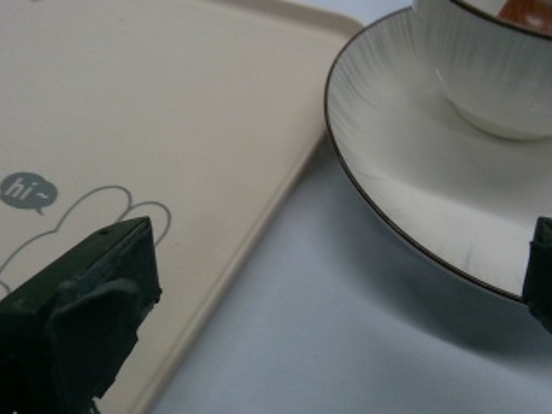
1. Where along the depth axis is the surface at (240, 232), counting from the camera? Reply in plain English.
Seen from the camera, the surface at (240, 232) lies at a depth of 16.4 centimeters.
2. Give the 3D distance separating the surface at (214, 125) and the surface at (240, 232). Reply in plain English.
Between the surface at (214, 125) and the surface at (240, 232), the distance is 6.9 centimeters.
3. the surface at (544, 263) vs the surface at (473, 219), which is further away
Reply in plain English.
For the surface at (544, 263) versus the surface at (473, 219), the deeper object is the surface at (473, 219).
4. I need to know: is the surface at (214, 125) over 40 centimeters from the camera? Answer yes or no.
No.
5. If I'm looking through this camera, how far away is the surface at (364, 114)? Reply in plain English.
From the lens, the surface at (364, 114) is about 18.1 centimeters away.
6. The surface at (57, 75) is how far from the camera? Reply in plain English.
The camera is separated from the surface at (57, 75) by 23.8 centimeters.
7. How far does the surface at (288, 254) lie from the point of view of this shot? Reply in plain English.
From the look of it, the surface at (288, 254) is 15.8 centimeters from the camera.
